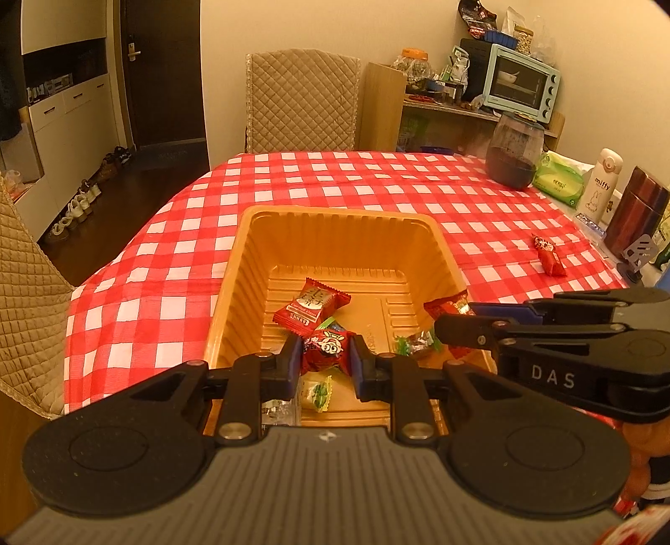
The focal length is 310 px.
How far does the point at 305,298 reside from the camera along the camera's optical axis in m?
0.288

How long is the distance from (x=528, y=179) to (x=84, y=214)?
240.7 cm

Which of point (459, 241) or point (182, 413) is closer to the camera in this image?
point (182, 413)

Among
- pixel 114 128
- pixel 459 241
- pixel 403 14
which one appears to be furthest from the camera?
pixel 114 128

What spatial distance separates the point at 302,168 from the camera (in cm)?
57.2

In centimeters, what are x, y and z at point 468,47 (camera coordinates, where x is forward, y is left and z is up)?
(105.9, -65.0, 99.3)

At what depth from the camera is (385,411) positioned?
0.240 meters

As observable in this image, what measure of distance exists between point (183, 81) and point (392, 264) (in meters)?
2.917

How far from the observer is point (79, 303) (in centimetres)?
30.0

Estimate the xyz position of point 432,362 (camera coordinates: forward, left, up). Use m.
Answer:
(0.268, -0.099, -0.091)

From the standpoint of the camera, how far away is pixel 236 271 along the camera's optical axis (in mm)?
260

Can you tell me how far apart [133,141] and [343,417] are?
3.330m

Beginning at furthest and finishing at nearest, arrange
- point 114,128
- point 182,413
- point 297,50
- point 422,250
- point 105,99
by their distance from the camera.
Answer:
point 114,128 > point 105,99 > point 297,50 > point 422,250 > point 182,413

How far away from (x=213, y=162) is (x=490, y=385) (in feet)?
5.046

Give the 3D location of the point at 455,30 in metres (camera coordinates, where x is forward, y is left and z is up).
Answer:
(1.096, -0.626, 1.133)

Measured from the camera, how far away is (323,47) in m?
1.119

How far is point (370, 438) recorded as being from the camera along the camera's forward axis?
5.8cm

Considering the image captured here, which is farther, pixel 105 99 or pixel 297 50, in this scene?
pixel 105 99

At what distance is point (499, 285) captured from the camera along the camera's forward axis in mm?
363

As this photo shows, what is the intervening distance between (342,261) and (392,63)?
126.9 cm

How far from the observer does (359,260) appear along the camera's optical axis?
1.188 ft

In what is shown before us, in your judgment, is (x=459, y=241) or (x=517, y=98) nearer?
(x=459, y=241)

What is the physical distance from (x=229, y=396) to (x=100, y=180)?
9.097ft
